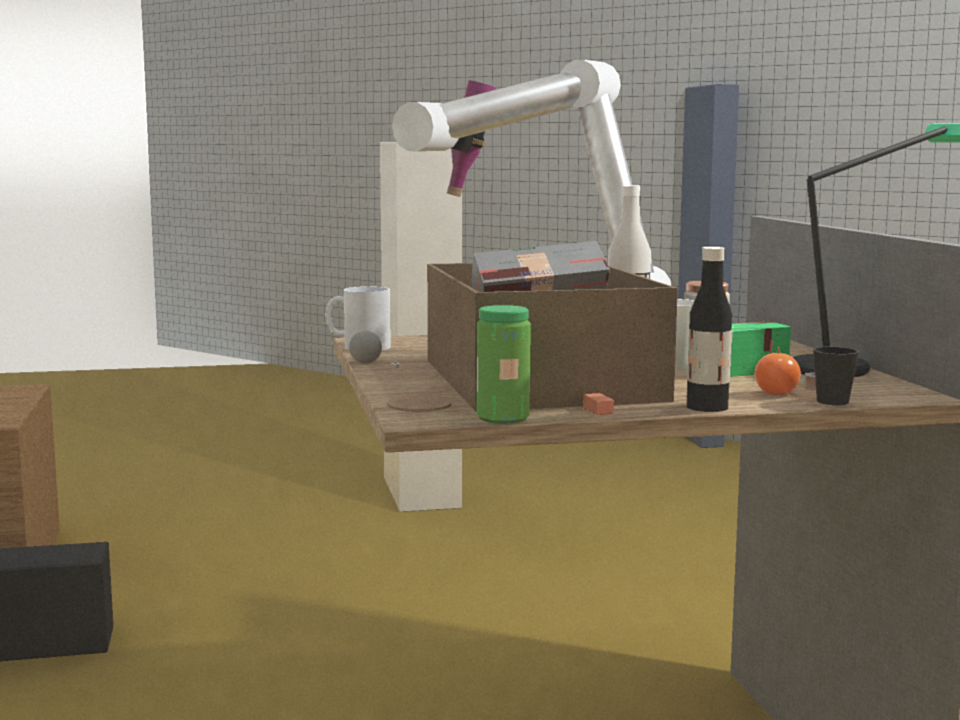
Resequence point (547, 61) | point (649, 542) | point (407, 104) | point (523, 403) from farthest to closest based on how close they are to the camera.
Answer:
1. point (547, 61)
2. point (649, 542)
3. point (407, 104)
4. point (523, 403)

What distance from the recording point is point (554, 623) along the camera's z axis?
2899 mm

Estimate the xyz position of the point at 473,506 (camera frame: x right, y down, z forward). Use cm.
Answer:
(-2.1, 47.6, 382.3)

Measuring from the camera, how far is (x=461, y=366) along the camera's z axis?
1764mm

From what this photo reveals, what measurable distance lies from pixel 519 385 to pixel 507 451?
115.05 inches

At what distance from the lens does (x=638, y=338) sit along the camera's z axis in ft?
5.609

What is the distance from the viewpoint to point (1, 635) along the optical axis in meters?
2.666

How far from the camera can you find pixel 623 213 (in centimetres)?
208.5

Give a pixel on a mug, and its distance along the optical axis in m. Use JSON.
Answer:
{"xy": [363, 313], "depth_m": 2.137}

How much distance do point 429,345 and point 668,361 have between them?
1.572 ft

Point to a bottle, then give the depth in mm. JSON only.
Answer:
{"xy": [709, 339], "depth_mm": 1658}

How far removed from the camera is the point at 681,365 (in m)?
1.987

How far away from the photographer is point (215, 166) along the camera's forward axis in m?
6.289

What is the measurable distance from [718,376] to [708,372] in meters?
0.016

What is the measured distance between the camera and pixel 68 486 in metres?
4.031

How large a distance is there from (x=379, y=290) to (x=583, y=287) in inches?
20.67

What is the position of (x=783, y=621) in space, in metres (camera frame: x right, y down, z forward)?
(0.609, 0.524, 2.361)

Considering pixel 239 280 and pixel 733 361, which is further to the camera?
pixel 239 280

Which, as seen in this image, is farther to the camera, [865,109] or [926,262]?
[865,109]
